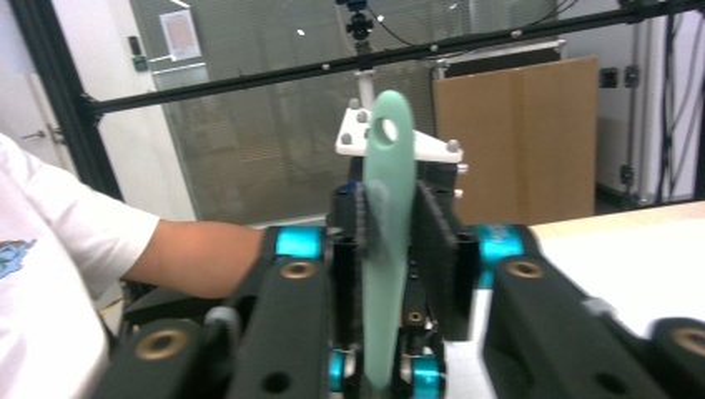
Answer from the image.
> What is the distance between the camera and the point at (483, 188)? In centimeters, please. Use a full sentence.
From the lens, the point at (483, 188) is about 175.4 cm away.
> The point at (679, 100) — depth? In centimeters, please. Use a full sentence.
The distance between the lens and the point at (679, 100) is 118.9 cm.
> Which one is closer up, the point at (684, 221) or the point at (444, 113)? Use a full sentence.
From the camera's viewpoint, the closer of the point at (684, 221) and the point at (444, 113) is the point at (684, 221).
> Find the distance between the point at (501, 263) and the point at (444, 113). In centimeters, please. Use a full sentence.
Taking depth into account, the point at (501, 263) and the point at (444, 113) are 167.9 cm apart.
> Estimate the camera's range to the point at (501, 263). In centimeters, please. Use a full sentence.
Along the camera's viewing axis, the point at (501, 263) is 7.5 cm out.
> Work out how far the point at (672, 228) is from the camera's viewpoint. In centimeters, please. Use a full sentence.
The range from the camera to the point at (672, 228) is 51.5 cm.
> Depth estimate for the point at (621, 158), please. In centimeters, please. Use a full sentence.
The range from the camera to the point at (621, 158) is 198.6 cm.
